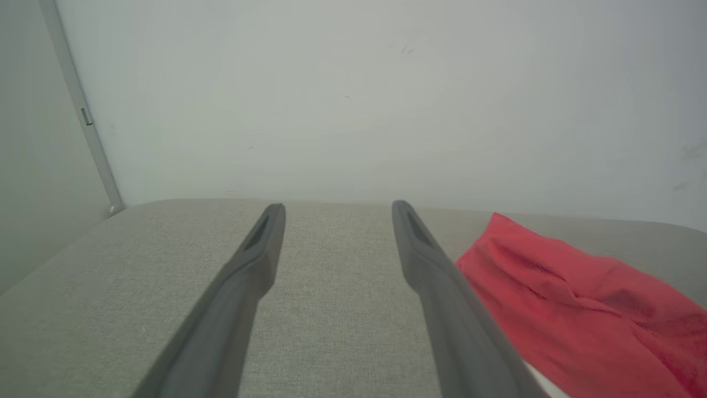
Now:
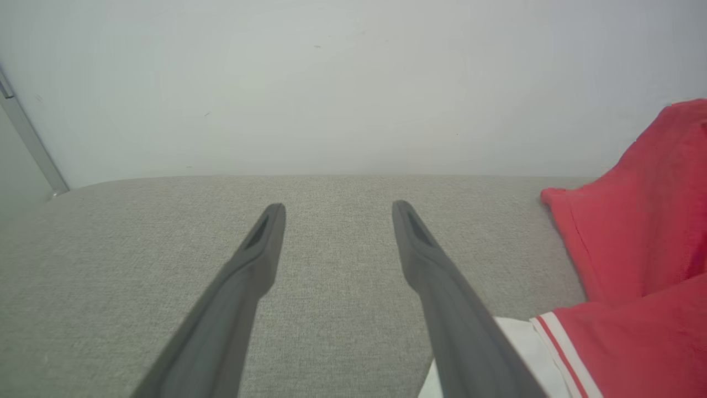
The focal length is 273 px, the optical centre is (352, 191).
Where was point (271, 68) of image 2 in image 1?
[307, 114]
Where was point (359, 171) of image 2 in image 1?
[377, 202]
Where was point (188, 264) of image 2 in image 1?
hidden
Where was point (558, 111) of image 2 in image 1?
[558, 155]
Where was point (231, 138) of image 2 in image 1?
[268, 169]
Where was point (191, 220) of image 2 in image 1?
[243, 235]
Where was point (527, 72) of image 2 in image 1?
[528, 122]
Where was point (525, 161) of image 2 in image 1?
[529, 199]
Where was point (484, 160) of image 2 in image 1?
[490, 197]
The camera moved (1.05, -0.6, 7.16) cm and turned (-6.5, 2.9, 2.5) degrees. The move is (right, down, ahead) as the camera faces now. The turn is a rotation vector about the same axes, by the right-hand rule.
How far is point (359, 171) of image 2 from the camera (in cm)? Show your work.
Same point in image 1: (377, 202)
Lens distortion: small
Without the rotation = (377, 202) rotated by (6.5, -2.9, -2.5) degrees = (363, 170)
Disparity in x = 363 − 359 = 4 px, too small to triangulate
Depth ≈ 57.5 cm
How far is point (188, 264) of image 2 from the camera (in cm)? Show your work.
Same point in image 1: hidden, so can't triangulate
Depth ≈ 23.8 cm
